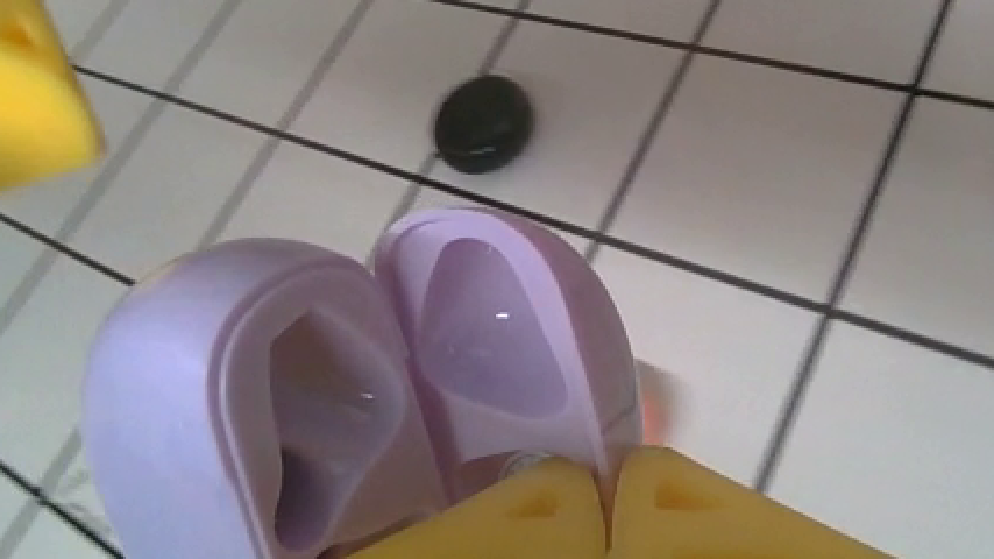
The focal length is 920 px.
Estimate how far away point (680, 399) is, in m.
0.338
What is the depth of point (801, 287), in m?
0.344
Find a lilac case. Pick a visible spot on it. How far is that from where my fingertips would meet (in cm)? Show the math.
Where the fingertips would meet: pixel (608, 507), depth ≈ 9.3 cm
Lilac case: pixel (254, 443), depth ≈ 7.4 cm
Ahead = object depth - fingertip depth = 7.4 - 9.3 = -1.9 cm
Right of the fingertips ≈ -2.9 cm
Down from the fingertips ≈ -1.2 cm
Total distance = √(ahead² + right² + down²) = √((-1.9)² + (-2.9)² + (-1.2)²) = 3.7 cm
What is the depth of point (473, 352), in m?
0.091
